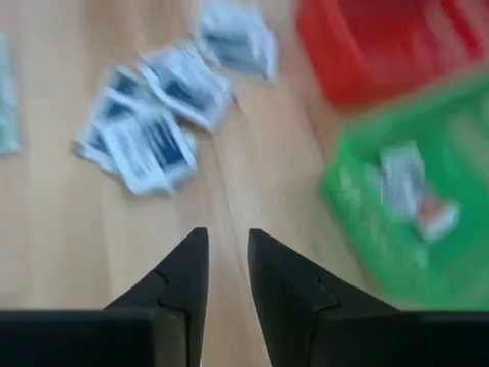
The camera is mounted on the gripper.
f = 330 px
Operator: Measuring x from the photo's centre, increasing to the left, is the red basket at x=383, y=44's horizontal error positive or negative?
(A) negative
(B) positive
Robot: A
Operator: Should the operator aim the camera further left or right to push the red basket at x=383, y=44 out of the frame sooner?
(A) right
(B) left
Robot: B
